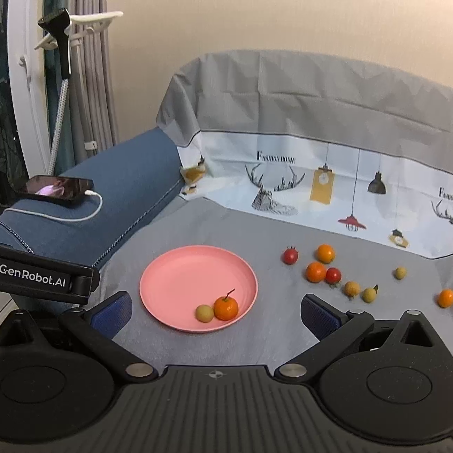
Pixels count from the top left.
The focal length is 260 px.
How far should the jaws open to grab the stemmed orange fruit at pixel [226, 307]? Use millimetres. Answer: About 40 mm
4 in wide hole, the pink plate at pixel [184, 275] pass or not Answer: Nope
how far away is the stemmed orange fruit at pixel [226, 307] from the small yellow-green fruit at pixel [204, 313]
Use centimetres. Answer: About 3.5 cm
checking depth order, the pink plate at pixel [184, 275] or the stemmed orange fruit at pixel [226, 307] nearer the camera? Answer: The stemmed orange fruit
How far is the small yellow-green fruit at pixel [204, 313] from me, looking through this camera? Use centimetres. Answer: About 38.8 cm
